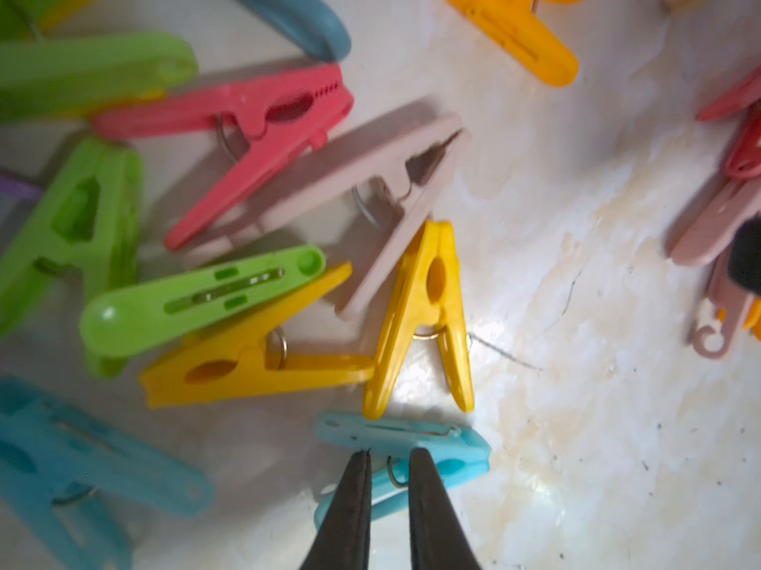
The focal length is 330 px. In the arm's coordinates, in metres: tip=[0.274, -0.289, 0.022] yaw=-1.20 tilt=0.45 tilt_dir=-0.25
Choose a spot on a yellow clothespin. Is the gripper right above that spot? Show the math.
Yellow clothespin: pixel (426, 298)
Where the gripper would land: (378, 462)
Gap right in the image ≈ 0.013 m
Gap up in the image ≈ 0.047 m
Image right, in the arm's axes = (cos(yaw), sin(yaw)) = (cos(-1.20), sin(-1.20)) = (0.362, -0.932)
Image up, in the arm's axes = (-sin(yaw), cos(yaw)) = (0.932, 0.362)
Move = gap right × image right + gap up × image up = 0.013 × (0.362, -0.932) + 0.047 × (0.932, 0.362) = (0.049, 0.005) m
New position = tip + move = (0.274, -0.289) + (0.049, 0.005) = (0.323, -0.284) m
Distance to move = √(0.049² + 0.005²) = 0.049 m
Lined up (within 0.02 m)? 0.049 ≥ 0.02, so no
